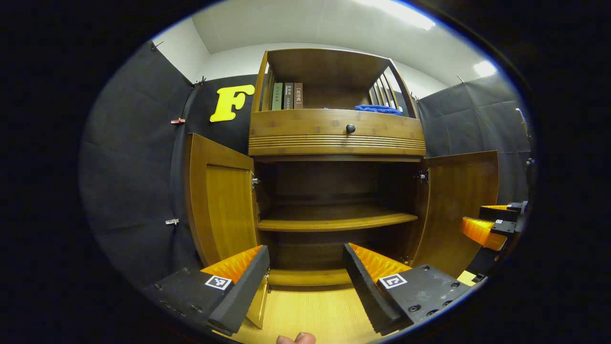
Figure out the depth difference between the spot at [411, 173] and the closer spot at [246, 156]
124 mm
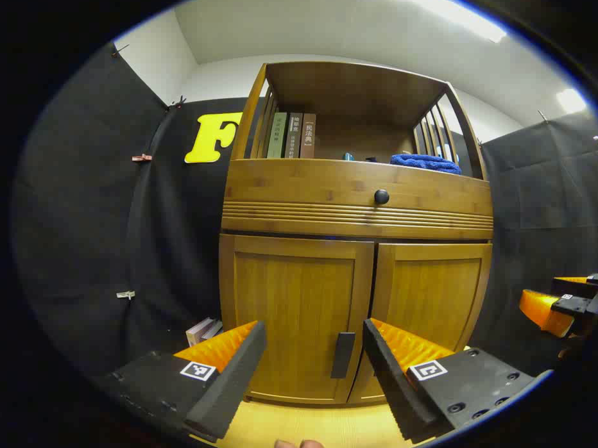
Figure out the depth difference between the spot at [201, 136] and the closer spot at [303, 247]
513 mm
